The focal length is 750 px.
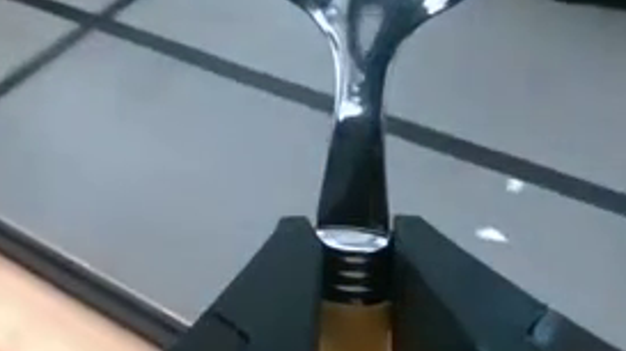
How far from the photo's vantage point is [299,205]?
1.810 m

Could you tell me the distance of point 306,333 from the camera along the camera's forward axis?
0.071 metres

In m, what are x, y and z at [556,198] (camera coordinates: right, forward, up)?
(0.569, 1.789, -0.051)

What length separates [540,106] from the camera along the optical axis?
2027 mm

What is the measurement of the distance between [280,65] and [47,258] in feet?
5.525

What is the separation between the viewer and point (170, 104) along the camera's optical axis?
211.0 cm

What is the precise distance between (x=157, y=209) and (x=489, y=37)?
1137 millimetres

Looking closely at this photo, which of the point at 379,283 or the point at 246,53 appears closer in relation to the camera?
the point at 379,283

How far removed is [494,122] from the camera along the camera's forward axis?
6.529ft

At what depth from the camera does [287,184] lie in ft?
6.113

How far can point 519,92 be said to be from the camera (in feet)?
6.794

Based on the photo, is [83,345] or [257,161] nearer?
[83,345]

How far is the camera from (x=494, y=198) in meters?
1.797

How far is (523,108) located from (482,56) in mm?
256

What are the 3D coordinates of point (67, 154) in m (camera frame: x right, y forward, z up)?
(-0.662, 1.974, 0.057)

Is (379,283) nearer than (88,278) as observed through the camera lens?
Yes

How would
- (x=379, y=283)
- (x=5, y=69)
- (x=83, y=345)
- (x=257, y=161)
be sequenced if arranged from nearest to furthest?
(x=379, y=283)
(x=83, y=345)
(x=257, y=161)
(x=5, y=69)

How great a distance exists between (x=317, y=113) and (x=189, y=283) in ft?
2.094

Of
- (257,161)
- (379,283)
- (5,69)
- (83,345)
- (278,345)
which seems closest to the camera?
(278,345)

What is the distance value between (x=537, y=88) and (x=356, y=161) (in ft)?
6.856

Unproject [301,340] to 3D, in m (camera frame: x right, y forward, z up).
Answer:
(-0.001, 0.070, -0.015)

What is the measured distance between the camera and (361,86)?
101 mm

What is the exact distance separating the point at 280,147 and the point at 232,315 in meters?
1.893
